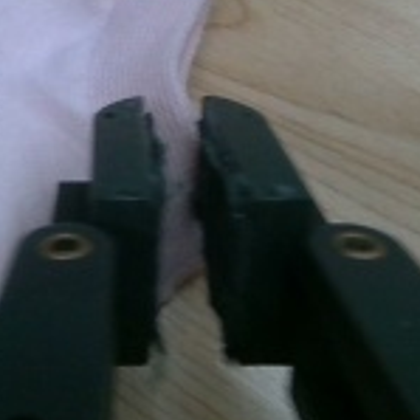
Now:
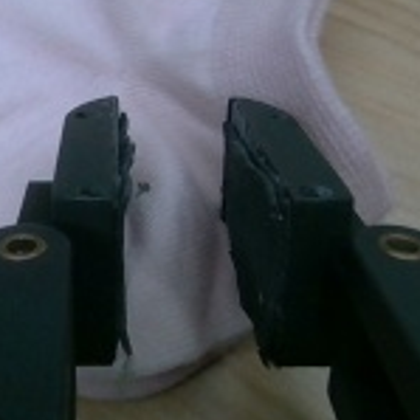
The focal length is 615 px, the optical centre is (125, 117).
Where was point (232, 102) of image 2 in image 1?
moved
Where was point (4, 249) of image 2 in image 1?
on the gripper
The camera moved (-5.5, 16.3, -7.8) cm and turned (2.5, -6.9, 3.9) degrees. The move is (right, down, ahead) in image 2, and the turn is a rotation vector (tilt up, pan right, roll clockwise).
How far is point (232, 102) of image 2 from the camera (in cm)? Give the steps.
Same point in image 1: it moved, so can't triangulate
Estimated depth ≈ 9.4 cm
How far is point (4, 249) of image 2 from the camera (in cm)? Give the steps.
Same point in image 1: it moves with the camera, so can't triangulate
Estimated depth ≈ 6.8 cm
